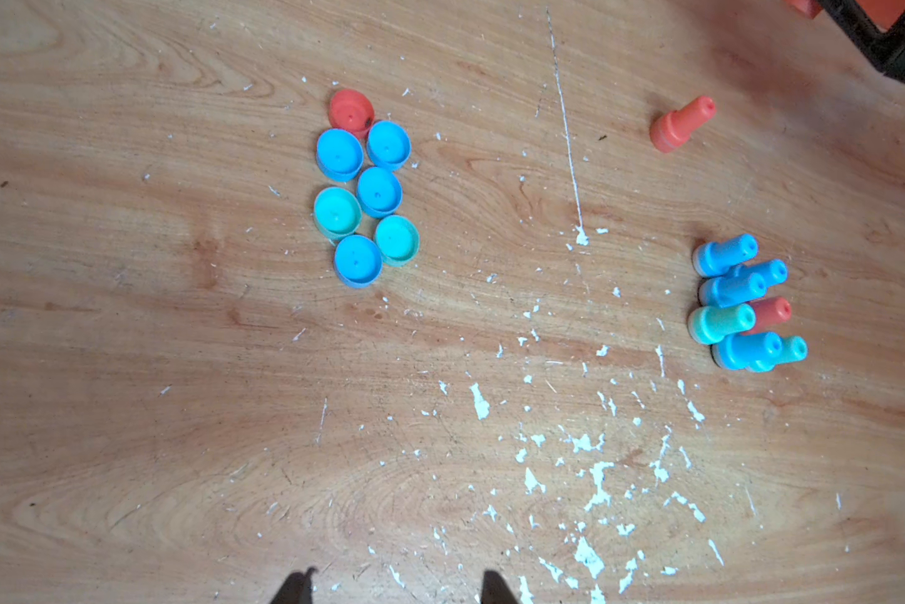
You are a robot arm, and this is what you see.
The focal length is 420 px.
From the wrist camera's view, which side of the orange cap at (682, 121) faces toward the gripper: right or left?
Left
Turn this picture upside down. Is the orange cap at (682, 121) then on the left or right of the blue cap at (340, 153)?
Left
